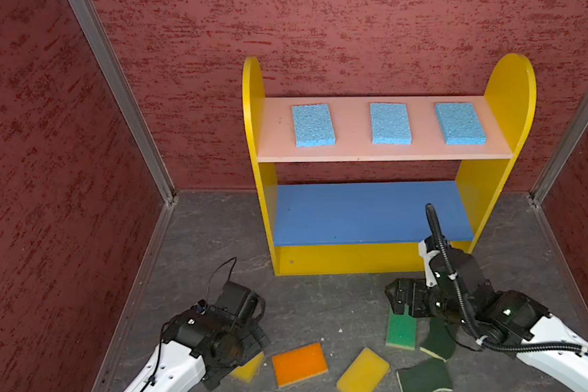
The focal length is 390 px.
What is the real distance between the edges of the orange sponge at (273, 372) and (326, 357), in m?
0.123
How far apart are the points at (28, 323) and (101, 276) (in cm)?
23.6
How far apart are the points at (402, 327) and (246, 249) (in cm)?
48.4
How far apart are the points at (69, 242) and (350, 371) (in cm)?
66.4
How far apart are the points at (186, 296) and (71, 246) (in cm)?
28.7
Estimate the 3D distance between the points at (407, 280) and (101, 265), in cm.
73.6
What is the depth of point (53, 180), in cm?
76.7
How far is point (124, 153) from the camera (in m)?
1.034
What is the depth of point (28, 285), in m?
0.708
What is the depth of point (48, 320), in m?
0.763
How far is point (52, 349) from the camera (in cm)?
77.2
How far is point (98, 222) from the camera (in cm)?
91.8
